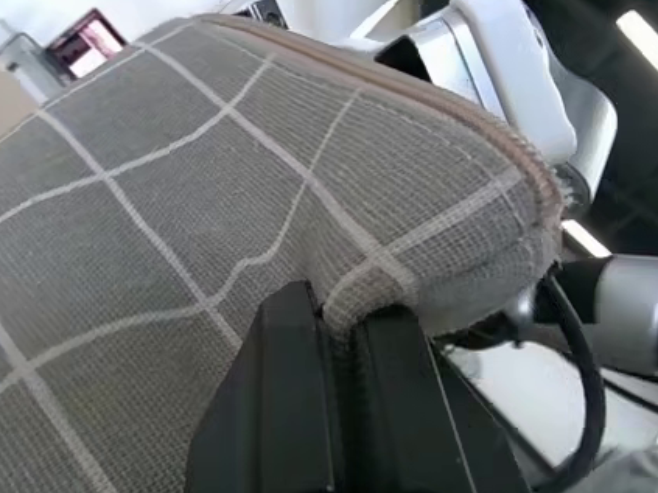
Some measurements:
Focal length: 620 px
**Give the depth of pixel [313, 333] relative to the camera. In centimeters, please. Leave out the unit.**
7.5

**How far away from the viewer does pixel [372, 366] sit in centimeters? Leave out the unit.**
7.2

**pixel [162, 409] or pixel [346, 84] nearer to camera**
pixel [162, 409]

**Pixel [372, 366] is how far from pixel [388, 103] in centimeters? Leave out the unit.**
5.5

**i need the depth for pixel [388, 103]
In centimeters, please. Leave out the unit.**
11.1

